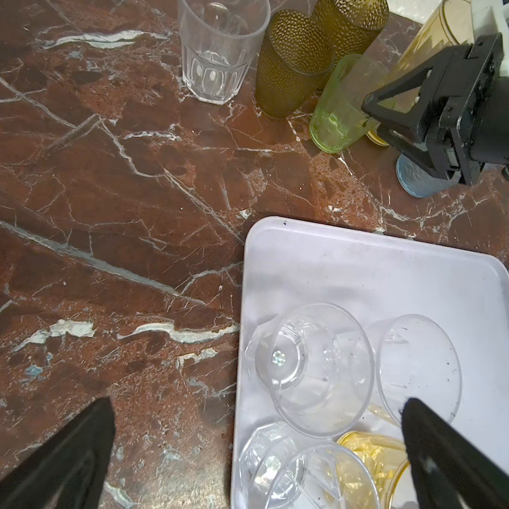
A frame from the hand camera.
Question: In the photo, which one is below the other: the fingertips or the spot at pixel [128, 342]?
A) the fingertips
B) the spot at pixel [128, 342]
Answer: A

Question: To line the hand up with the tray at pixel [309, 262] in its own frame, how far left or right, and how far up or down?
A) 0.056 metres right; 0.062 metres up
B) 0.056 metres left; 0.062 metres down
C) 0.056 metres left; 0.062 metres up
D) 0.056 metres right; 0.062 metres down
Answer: D

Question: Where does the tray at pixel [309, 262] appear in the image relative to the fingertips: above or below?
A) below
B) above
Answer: B

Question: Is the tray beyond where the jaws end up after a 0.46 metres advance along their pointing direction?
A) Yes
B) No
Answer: B

